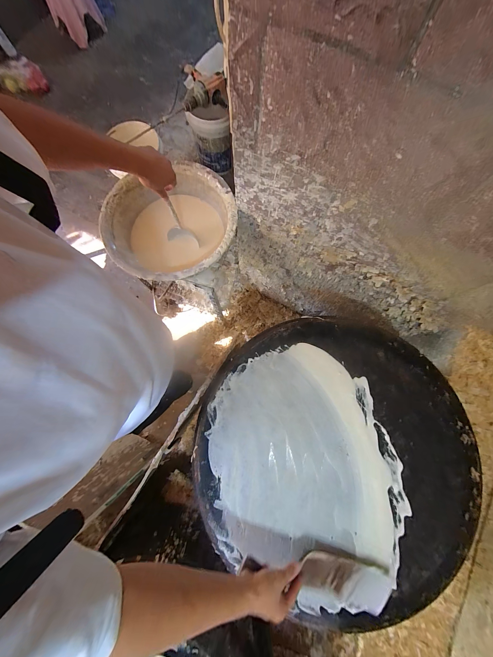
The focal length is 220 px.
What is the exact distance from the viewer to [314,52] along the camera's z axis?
0.316 meters

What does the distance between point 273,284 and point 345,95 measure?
74.0 cm

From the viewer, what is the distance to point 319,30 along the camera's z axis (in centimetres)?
29.5

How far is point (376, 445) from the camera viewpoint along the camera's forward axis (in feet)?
1.639

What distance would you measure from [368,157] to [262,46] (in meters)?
0.235

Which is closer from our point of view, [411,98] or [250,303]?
[411,98]

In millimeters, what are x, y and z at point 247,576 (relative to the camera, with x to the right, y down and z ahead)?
(2, 413, 374)

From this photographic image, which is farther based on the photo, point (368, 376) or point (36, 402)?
point (368, 376)

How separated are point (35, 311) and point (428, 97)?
0.531 m

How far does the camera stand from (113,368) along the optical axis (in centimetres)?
25.8

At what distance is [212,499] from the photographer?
0.485 meters

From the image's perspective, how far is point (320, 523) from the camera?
1.547 ft

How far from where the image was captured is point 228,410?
0.514m

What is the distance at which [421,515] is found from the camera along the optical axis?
47.9 cm

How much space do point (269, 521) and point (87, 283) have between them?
0.554 m

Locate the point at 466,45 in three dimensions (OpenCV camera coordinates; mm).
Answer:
(251, -324, 257)

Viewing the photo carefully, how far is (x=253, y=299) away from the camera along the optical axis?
123.8 cm

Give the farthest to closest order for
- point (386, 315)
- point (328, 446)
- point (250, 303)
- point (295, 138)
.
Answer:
point (250, 303), point (386, 315), point (328, 446), point (295, 138)

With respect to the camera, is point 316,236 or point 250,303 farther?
point 250,303

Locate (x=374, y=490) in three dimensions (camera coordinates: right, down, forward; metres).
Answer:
(0.277, 0.350, 0.485)

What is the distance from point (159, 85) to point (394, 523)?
2.602 meters

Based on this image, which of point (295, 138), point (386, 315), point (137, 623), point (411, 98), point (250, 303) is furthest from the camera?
point (250, 303)

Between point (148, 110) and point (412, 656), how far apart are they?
9.122 feet
